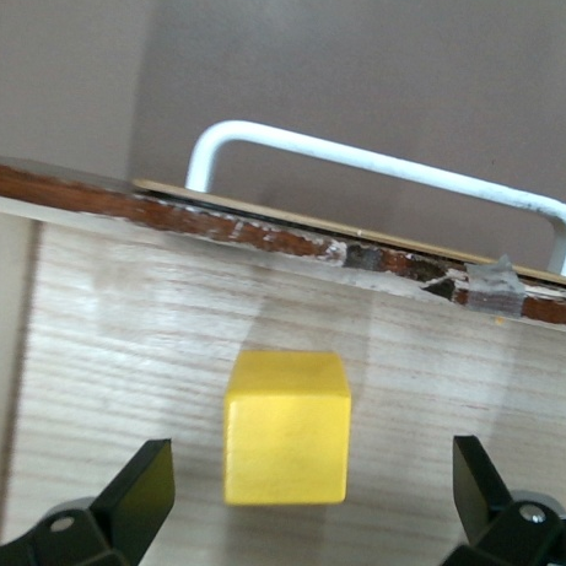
- Ignoring the half of the frame that the handle @ (388, 165) is missing from, which half remains to look at, right or left?
[1] left
[2] right
- 2
- If a pointer landed on the handle @ (388, 165) when it was meant for the block @ (286, 425), which direction would correct it, left or right?
[1] right
[2] left
- 2
